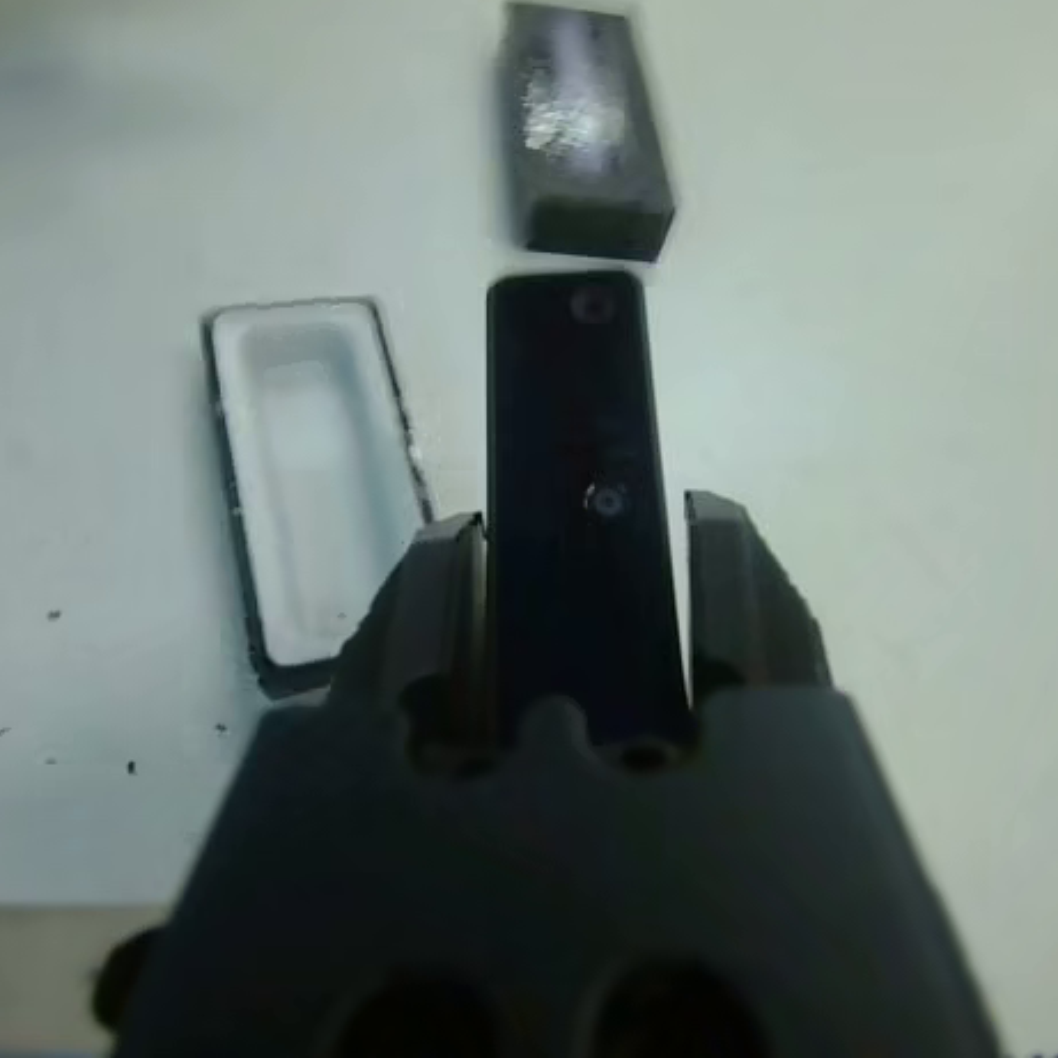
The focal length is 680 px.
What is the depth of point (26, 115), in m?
0.225
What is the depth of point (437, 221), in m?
0.248
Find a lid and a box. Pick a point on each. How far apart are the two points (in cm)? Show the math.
Lid: pixel (586, 120), depth ~ 24.8 cm
Box: pixel (306, 473), depth ~ 19.4 cm
Offset across the image ~ 15.7 cm
Depth offset = 24.8 - 19.4 = 5.4 cm
Total distance = sqrt(offset across the image**2 + depth offset**2) = sqrt(15.7**2 + 5.4**2) = 16.6 cm
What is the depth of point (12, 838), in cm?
15.4
